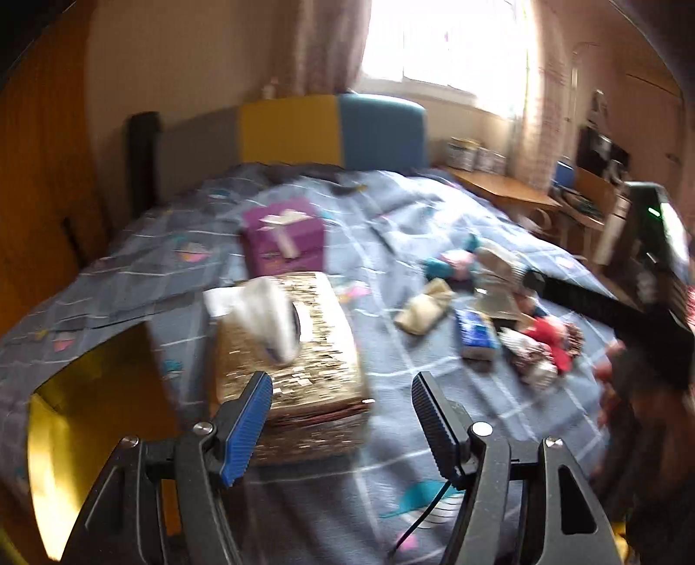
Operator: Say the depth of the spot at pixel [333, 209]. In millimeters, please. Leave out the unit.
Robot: 707
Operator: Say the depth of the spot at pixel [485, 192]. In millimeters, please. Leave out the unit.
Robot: 911
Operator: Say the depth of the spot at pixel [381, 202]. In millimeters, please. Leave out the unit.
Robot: 682
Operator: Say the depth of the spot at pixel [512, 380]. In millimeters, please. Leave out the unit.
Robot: 286
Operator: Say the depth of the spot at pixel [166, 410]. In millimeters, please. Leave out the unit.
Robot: 250
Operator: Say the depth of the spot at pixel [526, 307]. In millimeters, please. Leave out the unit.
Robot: 350
